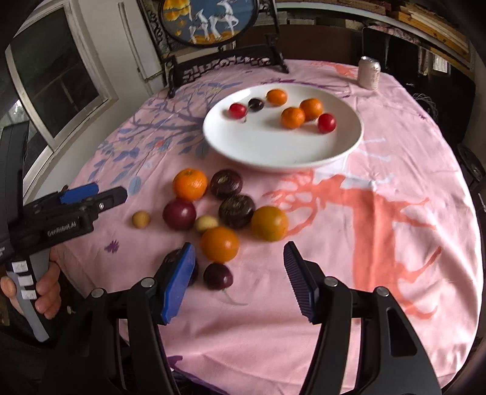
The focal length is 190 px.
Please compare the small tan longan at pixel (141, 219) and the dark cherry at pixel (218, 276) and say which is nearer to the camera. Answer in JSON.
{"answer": "dark cherry"}
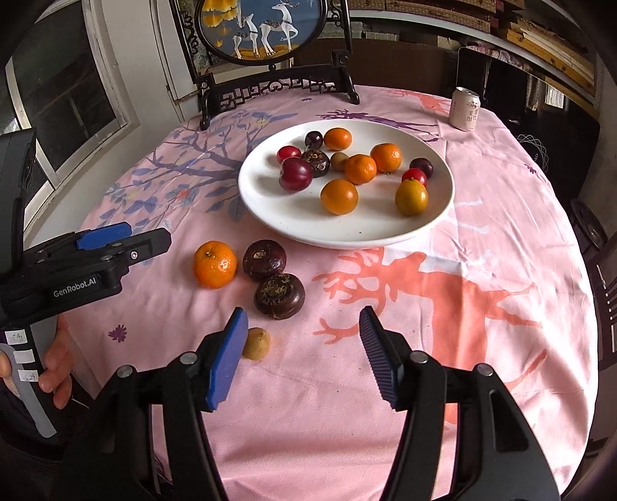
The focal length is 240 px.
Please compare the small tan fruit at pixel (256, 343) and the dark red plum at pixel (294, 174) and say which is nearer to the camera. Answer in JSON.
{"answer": "small tan fruit"}
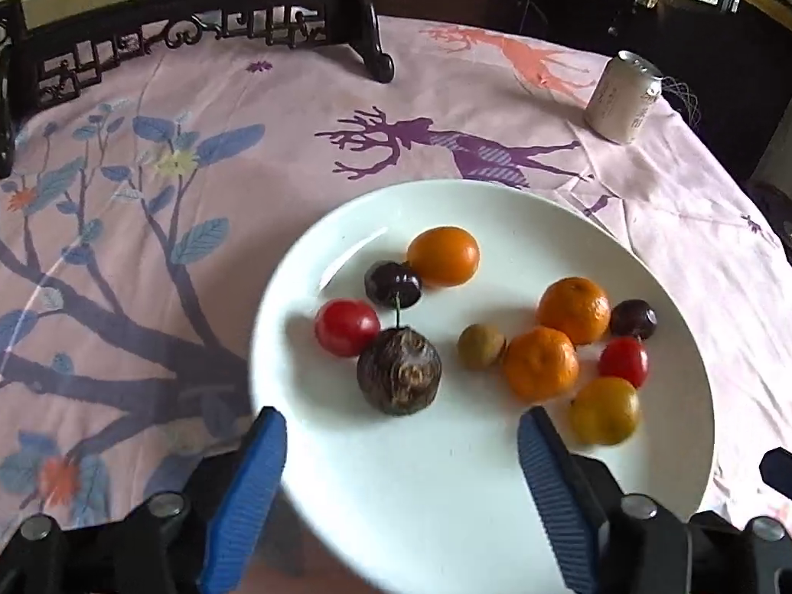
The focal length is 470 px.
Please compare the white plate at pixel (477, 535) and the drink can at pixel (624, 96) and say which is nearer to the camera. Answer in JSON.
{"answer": "white plate"}
